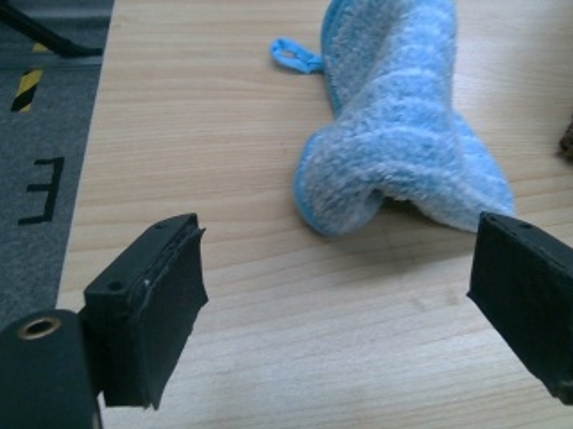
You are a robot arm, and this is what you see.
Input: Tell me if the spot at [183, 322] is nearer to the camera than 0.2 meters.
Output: Yes
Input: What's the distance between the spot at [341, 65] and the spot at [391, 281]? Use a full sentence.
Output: Taking depth into account, the spot at [341, 65] and the spot at [391, 281] are 0.130 meters apart.
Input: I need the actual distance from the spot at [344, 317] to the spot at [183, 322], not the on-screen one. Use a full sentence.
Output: A string stretched from the spot at [344, 317] to the spot at [183, 322] would measure 0.095 meters.
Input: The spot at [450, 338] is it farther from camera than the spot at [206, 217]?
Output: No
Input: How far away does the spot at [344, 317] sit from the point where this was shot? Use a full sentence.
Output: By my estimate, the spot at [344, 317] is 0.163 meters from the camera.
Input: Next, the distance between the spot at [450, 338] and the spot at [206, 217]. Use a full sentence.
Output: Between the spot at [450, 338] and the spot at [206, 217], the distance is 0.122 meters.
